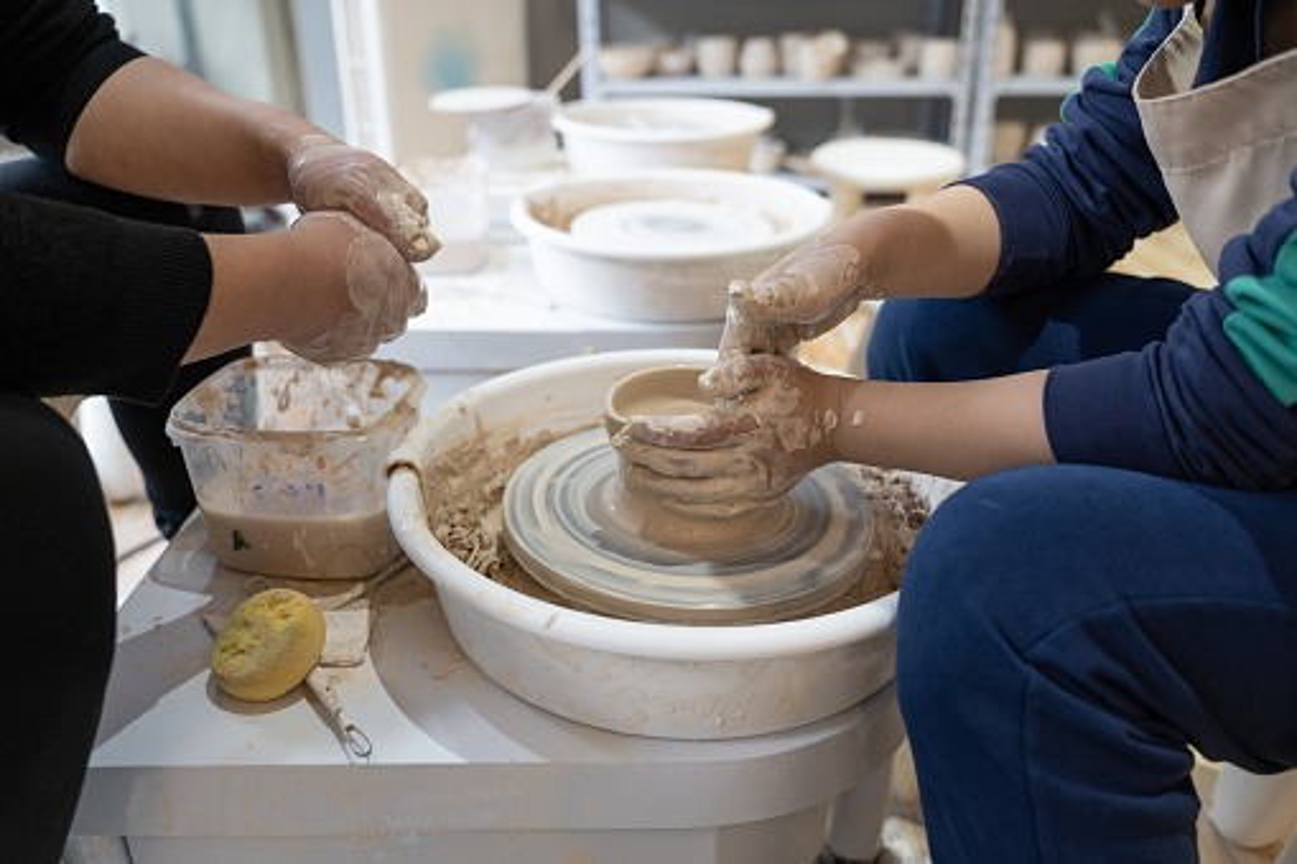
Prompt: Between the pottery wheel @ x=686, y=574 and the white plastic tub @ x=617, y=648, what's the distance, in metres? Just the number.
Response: 0.165

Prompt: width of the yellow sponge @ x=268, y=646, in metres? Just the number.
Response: 0.093

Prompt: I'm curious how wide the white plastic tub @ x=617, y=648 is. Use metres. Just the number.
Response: 0.352

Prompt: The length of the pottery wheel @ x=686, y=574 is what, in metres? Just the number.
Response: 0.287

